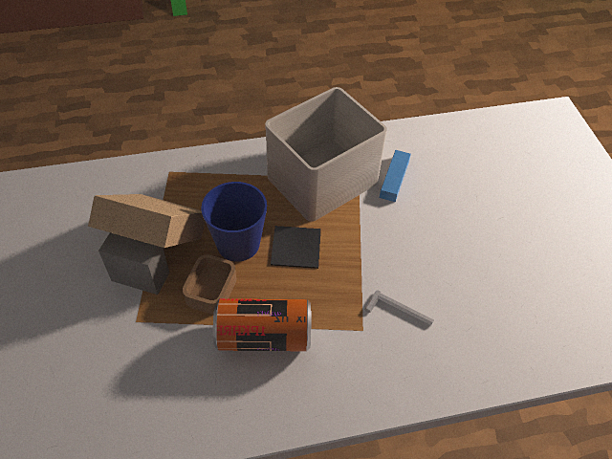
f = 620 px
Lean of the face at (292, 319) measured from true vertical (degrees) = 74 degrees
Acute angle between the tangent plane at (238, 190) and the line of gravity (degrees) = 9 degrees
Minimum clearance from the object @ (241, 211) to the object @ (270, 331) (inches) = 3.2 inches
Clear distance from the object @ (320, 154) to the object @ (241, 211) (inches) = 2.5 inches
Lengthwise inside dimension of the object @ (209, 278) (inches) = 2.5 inches
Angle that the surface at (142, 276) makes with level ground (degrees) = 90 degrees
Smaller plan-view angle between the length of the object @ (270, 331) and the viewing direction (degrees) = 88 degrees
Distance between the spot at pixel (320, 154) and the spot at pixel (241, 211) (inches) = 7.6 inches
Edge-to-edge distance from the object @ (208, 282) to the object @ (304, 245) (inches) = 2.1 inches
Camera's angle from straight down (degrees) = 37 degrees
